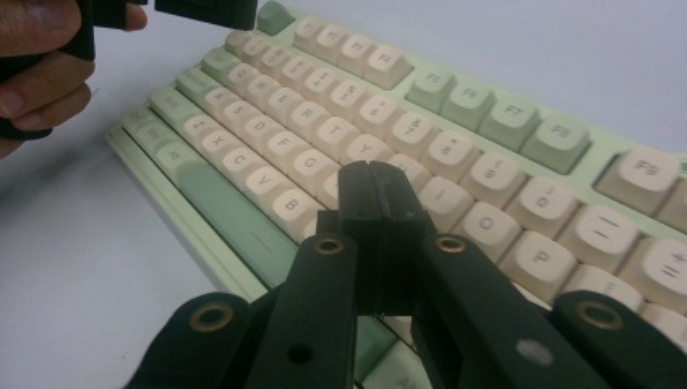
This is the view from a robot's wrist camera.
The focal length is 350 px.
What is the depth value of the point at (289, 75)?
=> It's roughly 7.2 in from the lens.
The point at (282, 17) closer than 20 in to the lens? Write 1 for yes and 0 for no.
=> 1
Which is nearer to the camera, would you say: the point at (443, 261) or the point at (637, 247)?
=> The point at (443, 261) is nearer.
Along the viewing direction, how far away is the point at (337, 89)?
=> Close to 6.6 in.
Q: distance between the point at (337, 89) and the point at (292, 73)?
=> Close to 1.2 in.
